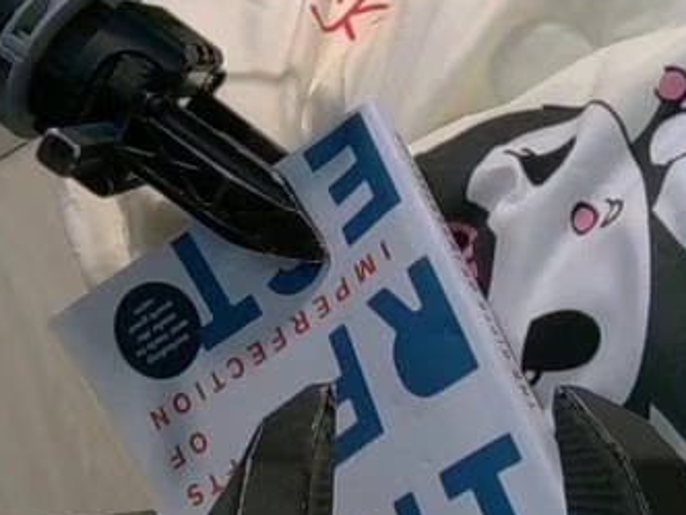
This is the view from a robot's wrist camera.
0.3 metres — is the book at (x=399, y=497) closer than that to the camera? Yes.
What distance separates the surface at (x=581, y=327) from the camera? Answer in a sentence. The estimated depth of the surface at (x=581, y=327) from the camera is 0.207 metres.
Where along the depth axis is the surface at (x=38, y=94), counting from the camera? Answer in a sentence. The surface at (x=38, y=94) appears at a camera distance of 0.276 metres.
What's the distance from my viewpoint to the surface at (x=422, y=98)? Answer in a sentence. The camera is separated from the surface at (x=422, y=98) by 0.300 metres.
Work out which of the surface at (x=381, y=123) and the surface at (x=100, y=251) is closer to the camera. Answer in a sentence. Out of the surface at (x=381, y=123) and the surface at (x=100, y=251), closest to the camera is the surface at (x=381, y=123).
